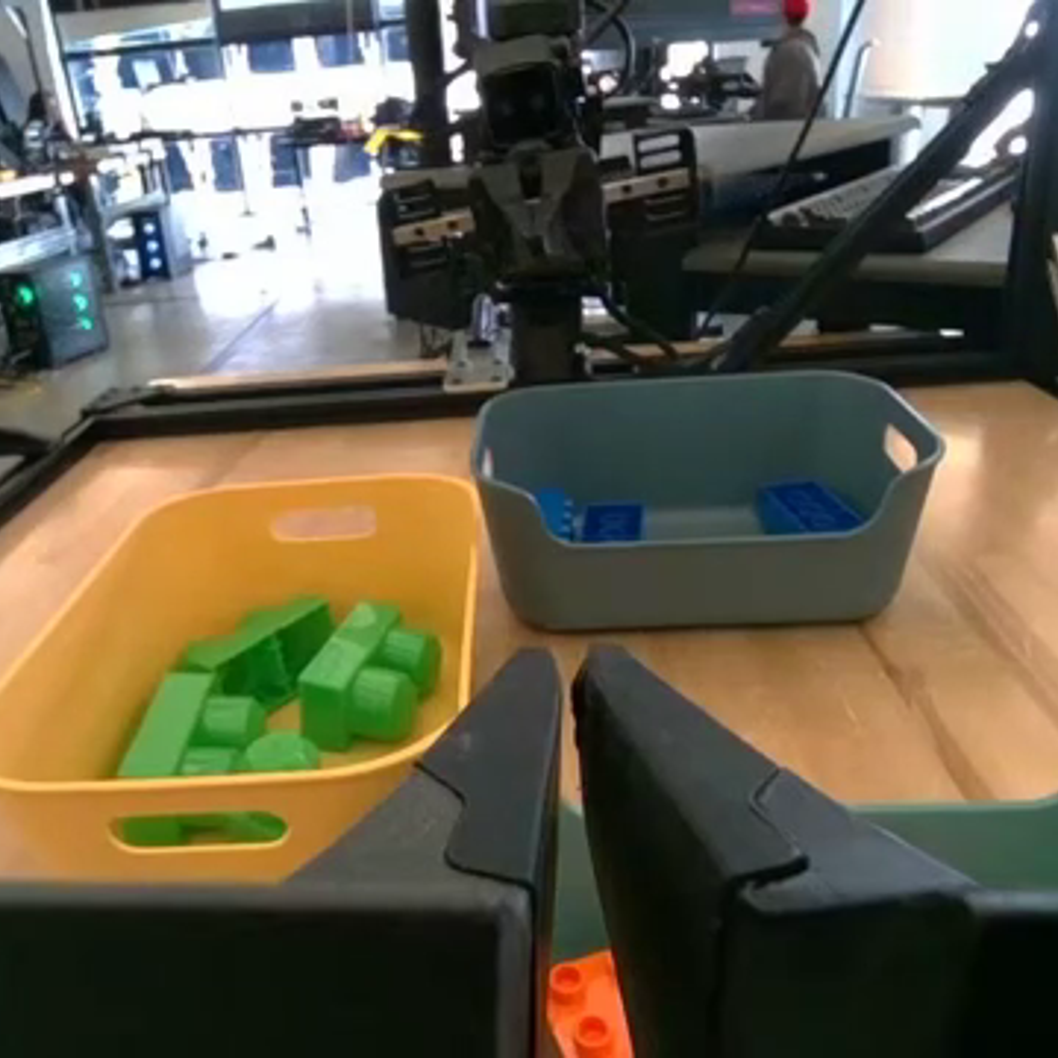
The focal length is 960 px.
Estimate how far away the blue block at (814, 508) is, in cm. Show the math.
Physical size ≈ 4.5 cm
Opposite edges: (759, 508), (847, 508)
Size in the image = 847 - 759 = 88 px
Depth = focal length × physical size / size in the image = 960 × 4.5 / 88 = 49.1 cm
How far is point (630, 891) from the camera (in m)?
0.082
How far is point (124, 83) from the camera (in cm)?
478.4
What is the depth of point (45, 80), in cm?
465.3
